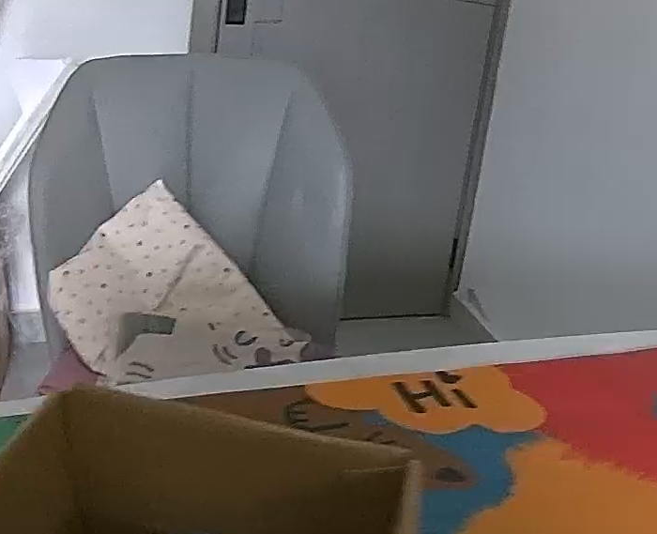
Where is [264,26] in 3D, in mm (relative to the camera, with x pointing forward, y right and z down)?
(1762, -184, -629)

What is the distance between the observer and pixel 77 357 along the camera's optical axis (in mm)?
904

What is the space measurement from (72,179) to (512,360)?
0.667 metres

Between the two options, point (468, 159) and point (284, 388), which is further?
point (468, 159)

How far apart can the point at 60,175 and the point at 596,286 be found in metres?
1.160

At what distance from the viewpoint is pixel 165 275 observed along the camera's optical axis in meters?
0.959

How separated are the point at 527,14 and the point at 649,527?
1.710m

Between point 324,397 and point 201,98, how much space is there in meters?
0.680

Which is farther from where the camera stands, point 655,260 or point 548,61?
point 548,61

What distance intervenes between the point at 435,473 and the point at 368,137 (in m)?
1.632

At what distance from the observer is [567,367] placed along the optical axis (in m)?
0.539

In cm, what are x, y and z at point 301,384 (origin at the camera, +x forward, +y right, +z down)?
(48.9, -1.9, 8.2)

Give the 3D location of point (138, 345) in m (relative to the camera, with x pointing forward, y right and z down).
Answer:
(0.861, -0.242, 0.093)

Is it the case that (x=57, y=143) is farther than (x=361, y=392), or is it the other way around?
(x=57, y=143)

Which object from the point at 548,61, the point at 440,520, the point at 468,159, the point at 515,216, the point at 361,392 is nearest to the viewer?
the point at 440,520

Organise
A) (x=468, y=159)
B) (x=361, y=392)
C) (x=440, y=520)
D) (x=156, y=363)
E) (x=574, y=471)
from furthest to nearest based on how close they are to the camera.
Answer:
(x=468, y=159) > (x=156, y=363) > (x=361, y=392) > (x=574, y=471) > (x=440, y=520)

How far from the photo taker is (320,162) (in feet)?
3.304

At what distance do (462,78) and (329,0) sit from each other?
0.453 meters

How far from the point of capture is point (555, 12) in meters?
1.663

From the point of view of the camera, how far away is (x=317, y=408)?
462 millimetres

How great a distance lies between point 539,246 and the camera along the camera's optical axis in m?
1.758

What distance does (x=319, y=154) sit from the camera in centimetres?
100.8

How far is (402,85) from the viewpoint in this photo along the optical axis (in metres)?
1.925
